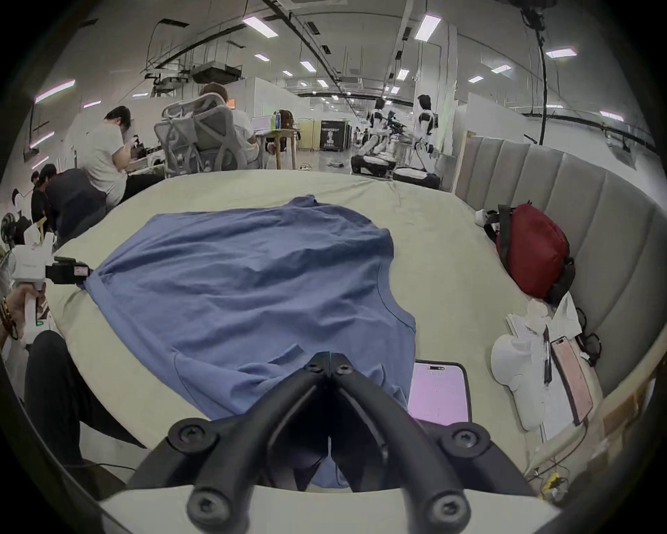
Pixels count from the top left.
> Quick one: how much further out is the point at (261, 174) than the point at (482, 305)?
The point at (261, 174) is 62.7 centimeters farther back.
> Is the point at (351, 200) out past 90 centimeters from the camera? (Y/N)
N
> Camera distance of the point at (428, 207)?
It's about 63.2 centimeters away.
